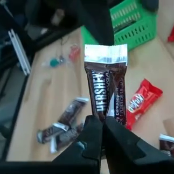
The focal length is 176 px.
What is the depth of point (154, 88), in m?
0.266
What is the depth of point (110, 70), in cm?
11.4
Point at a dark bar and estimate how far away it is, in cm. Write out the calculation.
Position in the image: (106, 89)
Endpoints: (88, 84), (124, 84)
Apparent span = 124 - 88 = 36 px
Real span ≈ 2.4 cm
Distance = focal length * real span / apparent span = 176 * 2.4 / 36 = 11.7 cm
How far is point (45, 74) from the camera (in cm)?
49.7
